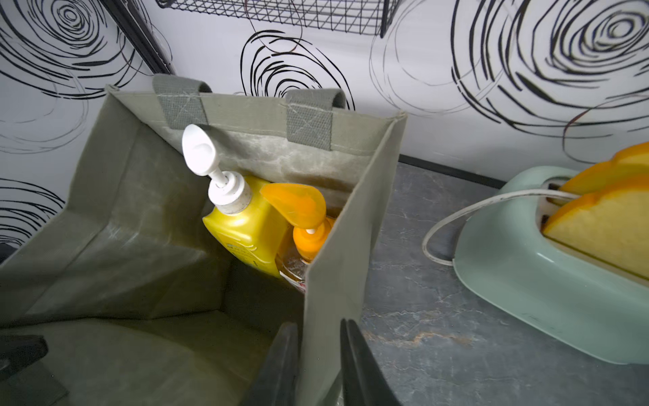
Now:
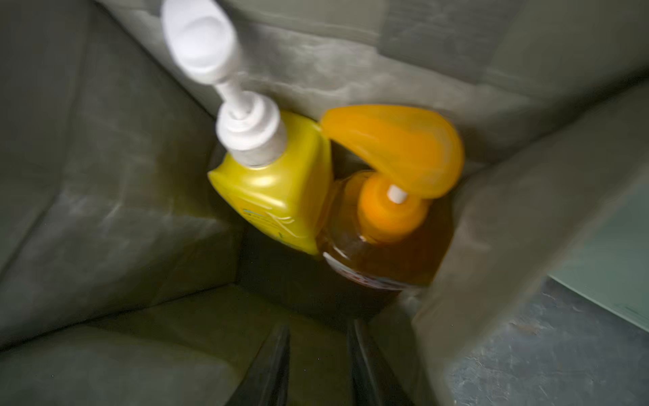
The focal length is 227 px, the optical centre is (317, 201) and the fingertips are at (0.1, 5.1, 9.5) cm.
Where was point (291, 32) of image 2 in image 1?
[245, 134]
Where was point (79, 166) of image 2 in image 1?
[119, 210]
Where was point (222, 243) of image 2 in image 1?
[209, 272]
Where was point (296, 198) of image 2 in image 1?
[257, 233]
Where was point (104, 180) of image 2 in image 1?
[131, 218]
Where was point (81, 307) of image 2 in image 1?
[99, 300]
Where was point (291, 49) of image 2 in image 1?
[247, 141]
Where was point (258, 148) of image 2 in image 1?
[232, 203]
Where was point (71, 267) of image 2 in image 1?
[101, 271]
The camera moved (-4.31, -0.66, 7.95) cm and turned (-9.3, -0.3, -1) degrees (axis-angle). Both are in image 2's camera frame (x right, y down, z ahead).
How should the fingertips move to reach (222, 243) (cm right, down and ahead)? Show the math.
Match in image 1: (209, 272)
Lens distortion: small, but non-square pixels can throw off triangulation
Depth by eye ≈ 25.1 cm
Right of the camera ≈ -10.5 cm
Down from the camera ≈ 4.3 cm
From the fingertips = (right, down, depth) − fingertips = (-10.5, 4.3, 25.1) − (0.1, 5.1, 9.5) = (-10.6, -0.8, 15.6) cm
Between the fingers? no
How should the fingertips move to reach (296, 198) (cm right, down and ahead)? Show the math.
Match in image 1: (257, 233)
Lens distortion: small
Corrected for the turn = (257, 233) rotated by (9.3, 0.3, 1) degrees = (259, 195)
Shift in x = 259 − 296 = -37 px
Pixels from centre = 259 − 317 = -58 px
Depth = (focal length × move right − pixels from centre × move ahead) / shift = (227 × (-4.31) − (-58) × 7.95) / (-37) = (-978.37 − (-461.1)) / (-37) = -517.27 / (-37) = 14.0 cm
Right of the camera = (x − centre x) × depth / focal length = (296 − 317) × 14.0 / 227 = -1.3 cm
Down from the camera = (y − centre y) × depth / focal length = (198 − 201) × 14.0 / 227 = -0.2 cm
From the fingertips = (right, down, depth) − fingertips = (-1.3, -0.2, 14.0) − (0.1, 5.1, 9.5) = (-1.4, -5.3, 4.5) cm
Between the fingers? no
